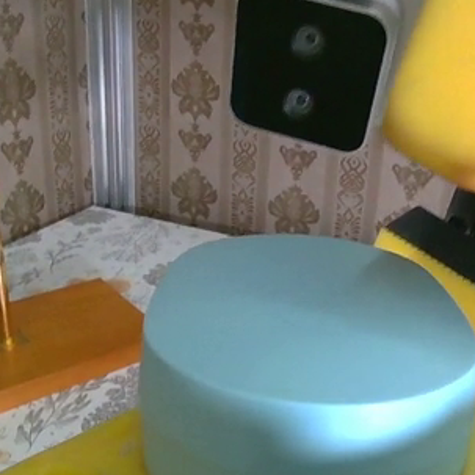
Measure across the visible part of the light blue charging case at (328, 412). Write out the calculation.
True size ≈ 3.6 cm
Edges: (140, 397), (473, 424)
Size in pixels = √((473 - 140)² + (424 - 397)²) = 334 px
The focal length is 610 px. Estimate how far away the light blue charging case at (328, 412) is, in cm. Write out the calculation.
Distance from the camera = focal length × true size / size in pixels = 610 × 3.6 / 334 = 6.6 cm
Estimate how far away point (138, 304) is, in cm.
56.9
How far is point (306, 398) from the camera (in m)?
0.055
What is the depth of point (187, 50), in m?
0.753
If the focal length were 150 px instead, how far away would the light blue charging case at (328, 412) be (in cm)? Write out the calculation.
Distance from the camera = focal length × true size / size in pixels = 150 × 3.6 / 334 = 1.6 cm
